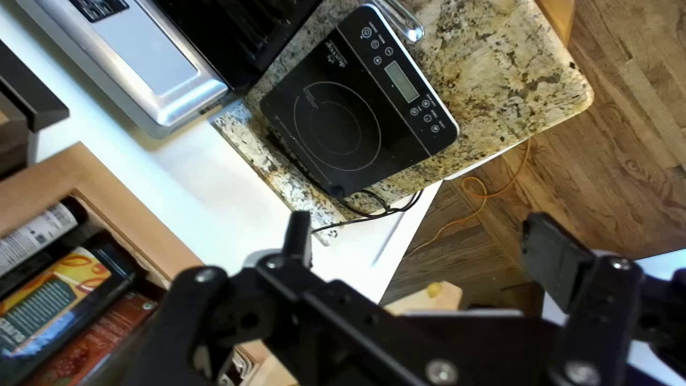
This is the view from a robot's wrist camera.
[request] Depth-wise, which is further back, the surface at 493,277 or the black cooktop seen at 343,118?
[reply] surface at 493,277
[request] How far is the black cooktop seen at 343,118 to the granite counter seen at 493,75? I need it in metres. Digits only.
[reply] 0.288
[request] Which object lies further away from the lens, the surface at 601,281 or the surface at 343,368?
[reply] surface at 601,281
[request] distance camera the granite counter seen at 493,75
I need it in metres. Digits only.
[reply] 0.673
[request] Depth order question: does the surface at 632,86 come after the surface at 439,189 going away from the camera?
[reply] No
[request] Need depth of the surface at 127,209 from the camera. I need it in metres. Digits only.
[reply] 0.455
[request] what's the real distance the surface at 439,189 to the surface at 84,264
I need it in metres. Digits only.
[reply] 1.773
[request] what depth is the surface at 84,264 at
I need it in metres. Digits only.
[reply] 0.458
